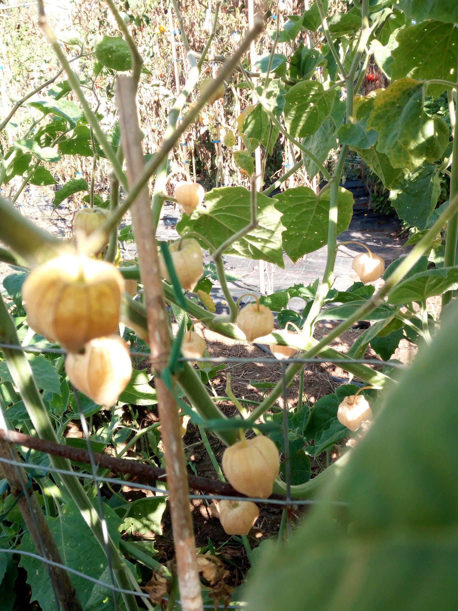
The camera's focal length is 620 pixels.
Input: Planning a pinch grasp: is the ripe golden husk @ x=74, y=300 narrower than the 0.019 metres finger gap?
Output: Nope.
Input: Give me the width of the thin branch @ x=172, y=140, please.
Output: Just about 0.004 metres.
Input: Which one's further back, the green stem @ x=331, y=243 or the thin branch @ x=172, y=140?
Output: The green stem is further away.
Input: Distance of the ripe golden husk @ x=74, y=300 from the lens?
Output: The depth is 0.210 metres.
